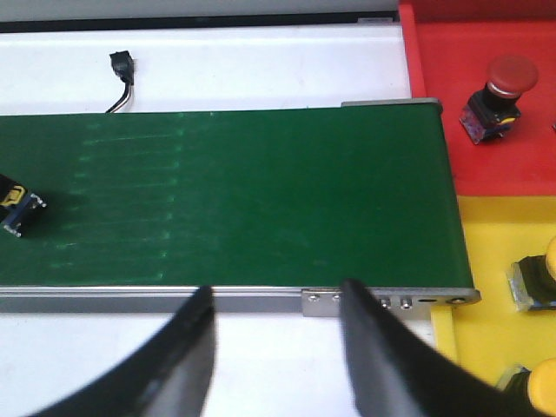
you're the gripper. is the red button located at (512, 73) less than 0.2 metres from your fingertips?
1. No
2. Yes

1. No

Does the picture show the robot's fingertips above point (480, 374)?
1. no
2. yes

2. yes

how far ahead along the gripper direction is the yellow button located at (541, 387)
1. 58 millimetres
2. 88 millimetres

2. 88 millimetres

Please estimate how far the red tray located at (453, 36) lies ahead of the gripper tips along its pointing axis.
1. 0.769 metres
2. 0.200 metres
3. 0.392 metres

3. 0.392 metres

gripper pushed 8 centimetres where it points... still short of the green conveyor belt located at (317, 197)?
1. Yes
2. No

1. Yes

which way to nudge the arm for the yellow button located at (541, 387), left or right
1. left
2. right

2. right

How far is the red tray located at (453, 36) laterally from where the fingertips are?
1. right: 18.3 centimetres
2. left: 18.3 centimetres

1. right: 18.3 centimetres

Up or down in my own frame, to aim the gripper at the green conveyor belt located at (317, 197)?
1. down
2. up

1. down

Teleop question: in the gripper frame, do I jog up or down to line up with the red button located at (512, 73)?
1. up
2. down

1. up

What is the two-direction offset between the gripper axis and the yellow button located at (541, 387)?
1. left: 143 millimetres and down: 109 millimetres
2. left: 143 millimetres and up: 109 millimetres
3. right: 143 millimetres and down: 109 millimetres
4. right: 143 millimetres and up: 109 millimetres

3. right: 143 millimetres and down: 109 millimetres

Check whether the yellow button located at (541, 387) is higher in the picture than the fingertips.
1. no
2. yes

1. no

